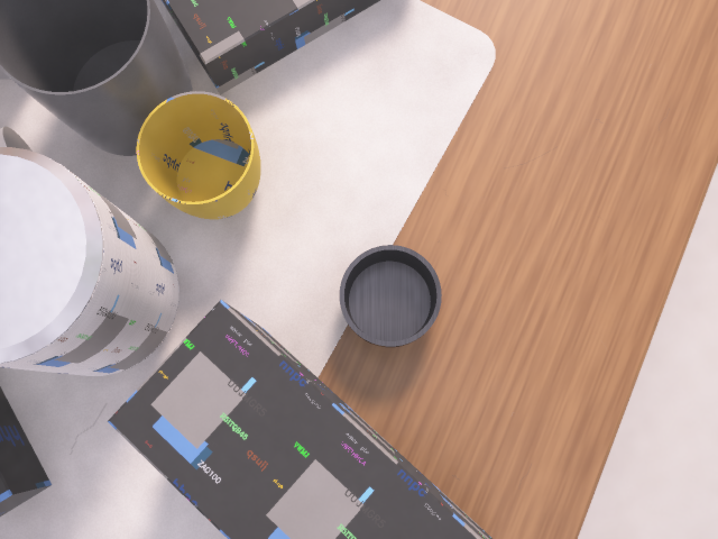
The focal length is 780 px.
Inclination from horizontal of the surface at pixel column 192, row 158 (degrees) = 1
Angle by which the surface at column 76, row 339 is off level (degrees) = 90
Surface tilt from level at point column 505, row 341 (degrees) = 0
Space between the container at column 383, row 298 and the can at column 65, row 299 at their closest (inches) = 2.9
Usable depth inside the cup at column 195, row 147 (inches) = 1.7
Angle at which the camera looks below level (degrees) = 80
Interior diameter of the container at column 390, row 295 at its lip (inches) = 1.6
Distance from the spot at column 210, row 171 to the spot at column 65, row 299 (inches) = 5.1
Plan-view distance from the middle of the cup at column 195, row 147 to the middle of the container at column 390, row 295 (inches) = 3.9
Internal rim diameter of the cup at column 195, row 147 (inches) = 1.8
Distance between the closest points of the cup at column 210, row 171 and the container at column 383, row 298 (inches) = 2.1
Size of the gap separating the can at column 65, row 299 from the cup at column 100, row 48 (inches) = 1.1
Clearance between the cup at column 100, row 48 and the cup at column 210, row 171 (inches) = 0.2
